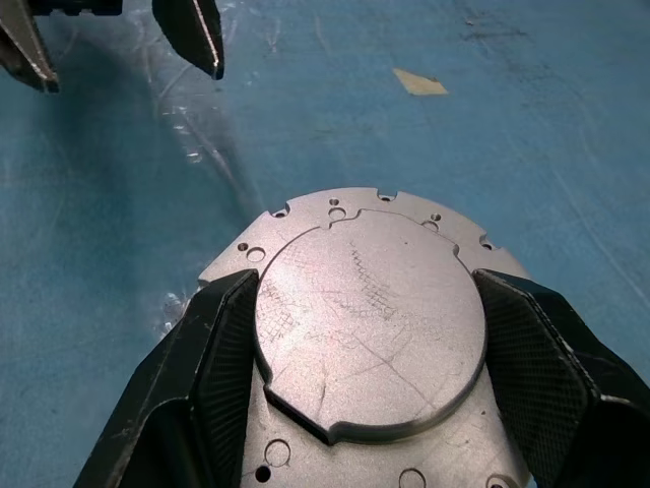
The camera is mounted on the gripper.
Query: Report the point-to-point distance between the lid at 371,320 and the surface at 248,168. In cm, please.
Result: approx. 10.9 centimeters
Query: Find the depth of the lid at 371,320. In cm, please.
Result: approx. 9.0 centimeters
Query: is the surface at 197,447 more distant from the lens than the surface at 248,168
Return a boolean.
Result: false
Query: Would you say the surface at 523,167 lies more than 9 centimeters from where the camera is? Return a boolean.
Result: true
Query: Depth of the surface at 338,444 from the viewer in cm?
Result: approx. 7.7 centimeters
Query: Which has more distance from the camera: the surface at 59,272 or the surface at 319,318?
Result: the surface at 59,272
